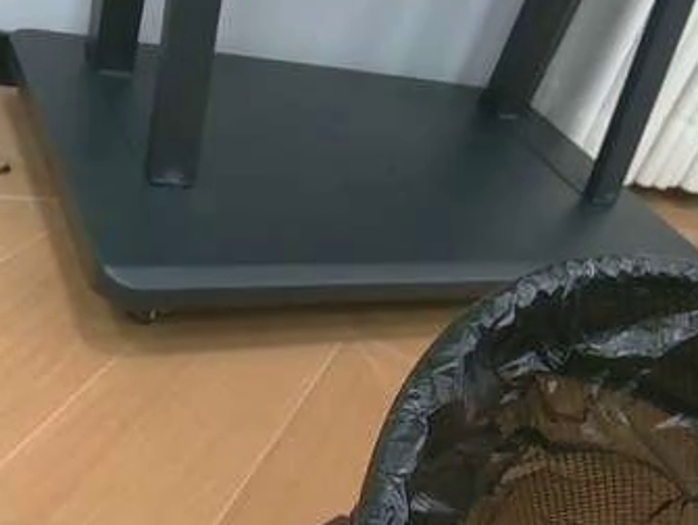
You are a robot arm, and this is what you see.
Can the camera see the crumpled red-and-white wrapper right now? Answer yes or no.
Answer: no
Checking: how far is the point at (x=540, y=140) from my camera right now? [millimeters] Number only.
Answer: 1085
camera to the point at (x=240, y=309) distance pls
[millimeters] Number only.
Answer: 733
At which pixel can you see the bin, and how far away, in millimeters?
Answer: (x=632, y=415), 253mm
